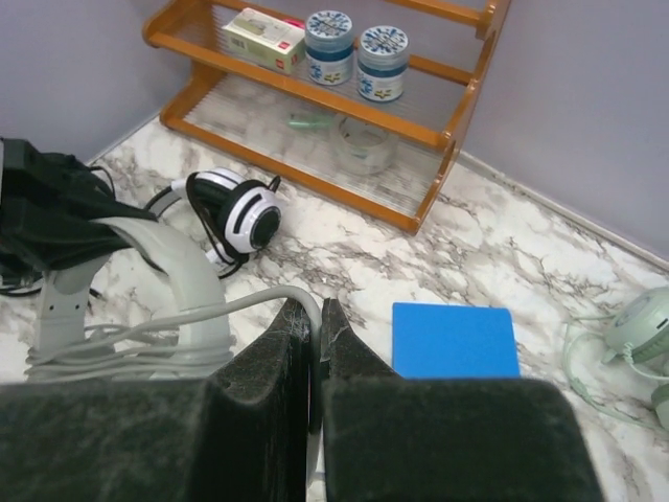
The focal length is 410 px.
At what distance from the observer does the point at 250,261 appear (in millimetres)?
612

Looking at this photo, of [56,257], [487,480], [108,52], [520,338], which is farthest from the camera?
[108,52]

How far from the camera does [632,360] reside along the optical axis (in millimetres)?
463

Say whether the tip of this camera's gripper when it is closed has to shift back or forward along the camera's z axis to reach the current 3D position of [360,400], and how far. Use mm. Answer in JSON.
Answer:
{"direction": "back", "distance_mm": 117}

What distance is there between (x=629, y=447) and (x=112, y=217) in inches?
23.72

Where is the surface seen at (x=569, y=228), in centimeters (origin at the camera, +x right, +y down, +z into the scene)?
(35.7, -3.9, 62.6)

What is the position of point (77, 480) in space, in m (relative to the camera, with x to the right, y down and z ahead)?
(-0.018, 0.016, 0.028)

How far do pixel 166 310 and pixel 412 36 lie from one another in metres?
0.521

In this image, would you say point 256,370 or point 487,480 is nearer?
point 487,480

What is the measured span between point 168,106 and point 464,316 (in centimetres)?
60.4

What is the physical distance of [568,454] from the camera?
29mm

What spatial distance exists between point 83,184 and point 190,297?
0.120m

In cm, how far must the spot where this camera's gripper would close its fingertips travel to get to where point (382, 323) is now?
42.4

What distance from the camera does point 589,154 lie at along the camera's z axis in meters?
0.558

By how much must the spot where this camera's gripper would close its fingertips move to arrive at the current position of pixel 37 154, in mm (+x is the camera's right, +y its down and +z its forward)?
(-186, -83, 109)

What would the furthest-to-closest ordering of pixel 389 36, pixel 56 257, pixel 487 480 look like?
pixel 389 36
pixel 56 257
pixel 487 480

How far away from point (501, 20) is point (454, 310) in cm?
35.8

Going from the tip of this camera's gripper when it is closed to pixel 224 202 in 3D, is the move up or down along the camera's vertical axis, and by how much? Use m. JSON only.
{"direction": "up", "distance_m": 0.088}

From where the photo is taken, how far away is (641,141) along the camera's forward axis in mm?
501

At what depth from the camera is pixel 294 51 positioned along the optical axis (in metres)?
0.557

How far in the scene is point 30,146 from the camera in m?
0.254

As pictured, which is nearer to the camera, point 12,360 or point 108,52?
point 12,360

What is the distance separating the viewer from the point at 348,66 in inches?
21.40

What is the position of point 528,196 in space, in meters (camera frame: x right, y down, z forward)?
(0.307, -0.093, 0.657)

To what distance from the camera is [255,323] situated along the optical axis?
0.566 meters

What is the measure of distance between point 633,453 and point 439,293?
291 millimetres

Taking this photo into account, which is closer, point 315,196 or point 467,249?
point 467,249
